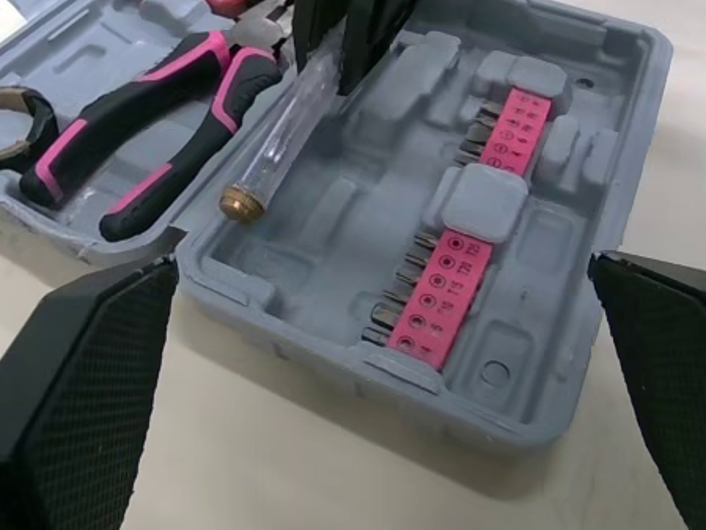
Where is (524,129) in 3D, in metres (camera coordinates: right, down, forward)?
(0.062, -0.049, 0.223)

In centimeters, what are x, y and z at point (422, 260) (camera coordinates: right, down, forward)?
(2.1, -0.2, 19.0)

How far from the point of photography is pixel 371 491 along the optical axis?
0.163 meters

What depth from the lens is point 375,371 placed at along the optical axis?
0.161 m

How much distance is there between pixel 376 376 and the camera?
16.0cm

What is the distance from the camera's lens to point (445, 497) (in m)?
0.162

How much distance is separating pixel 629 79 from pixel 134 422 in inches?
9.39

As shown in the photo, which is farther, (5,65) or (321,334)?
(5,65)

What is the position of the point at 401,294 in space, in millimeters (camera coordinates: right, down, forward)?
(14, 9, 185)

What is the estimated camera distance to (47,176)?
201 mm

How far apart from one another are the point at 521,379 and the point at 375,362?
43mm

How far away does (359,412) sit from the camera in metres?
0.176

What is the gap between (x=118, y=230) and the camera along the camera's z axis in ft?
0.628

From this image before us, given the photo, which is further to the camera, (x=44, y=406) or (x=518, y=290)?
(x=518, y=290)

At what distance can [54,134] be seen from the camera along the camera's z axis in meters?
0.223

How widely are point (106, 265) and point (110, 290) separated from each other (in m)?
0.121

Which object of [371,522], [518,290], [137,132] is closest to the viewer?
[371,522]

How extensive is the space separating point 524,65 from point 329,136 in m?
0.082

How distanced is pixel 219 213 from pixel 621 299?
0.124 m

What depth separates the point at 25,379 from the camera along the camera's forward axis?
0.207ft

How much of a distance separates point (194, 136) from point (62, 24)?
95 mm

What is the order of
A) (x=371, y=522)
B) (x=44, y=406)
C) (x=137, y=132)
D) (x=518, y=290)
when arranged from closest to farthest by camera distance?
(x=44, y=406)
(x=371, y=522)
(x=518, y=290)
(x=137, y=132)
